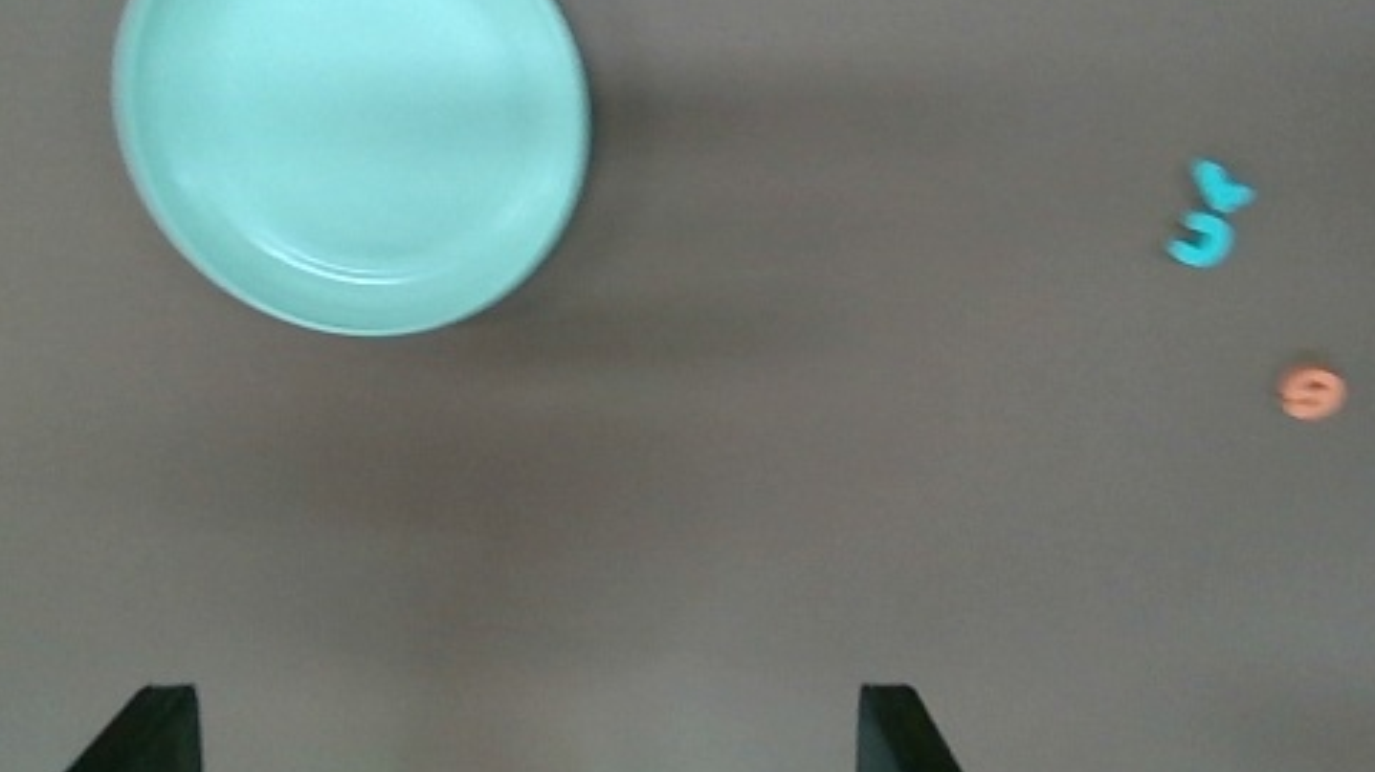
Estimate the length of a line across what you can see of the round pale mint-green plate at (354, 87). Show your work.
Actual size ≈ 19.8 cm
Opposite edges: (116, 106), (587, 106)
Size in pixels = 587 - 116 = 471 px
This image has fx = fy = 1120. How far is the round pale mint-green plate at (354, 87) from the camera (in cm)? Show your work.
Depth = focal length * actual size / size in pixels = 1120 * 19.8 / 471 = 47.1 cm
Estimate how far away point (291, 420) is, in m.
0.552
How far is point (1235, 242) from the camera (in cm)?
51.0
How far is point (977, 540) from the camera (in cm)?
57.1
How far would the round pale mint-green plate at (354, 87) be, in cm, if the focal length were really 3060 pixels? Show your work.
Depth = focal length * actual size / size in pixels = 3060 * 19.8 / 471 = 128.6 cm
